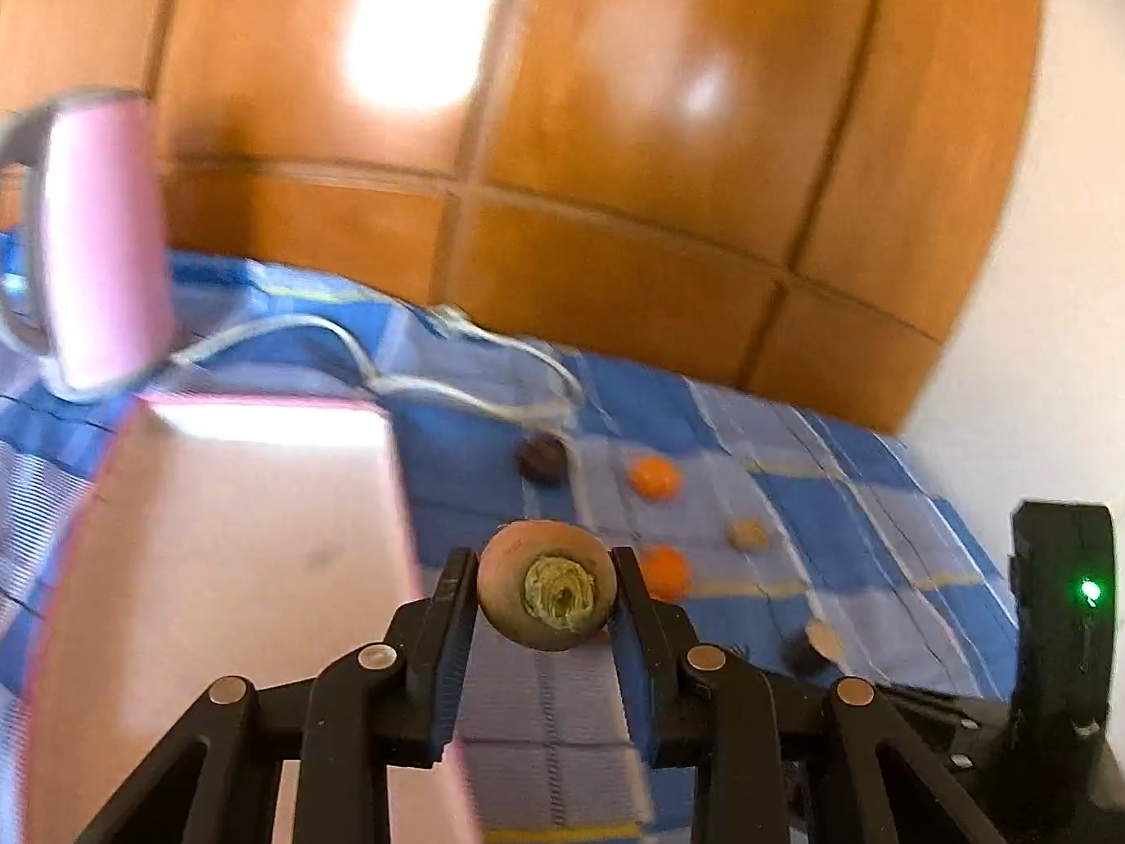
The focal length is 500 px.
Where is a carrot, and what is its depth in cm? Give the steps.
Location: (548, 584)
Edge pixels: (477, 585), (616, 585)
Apparent size = 616 - 477 = 139 px
Physical size ≈ 2.9 cm
Distance from the camera = focal length * physical size / apparent size = 500 * 2.9 / 139 = 10.4 cm
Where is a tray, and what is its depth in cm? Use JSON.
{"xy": [240, 554], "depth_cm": 23.4}
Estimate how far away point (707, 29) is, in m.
0.364
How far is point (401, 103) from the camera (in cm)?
39.3
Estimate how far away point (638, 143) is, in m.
0.438
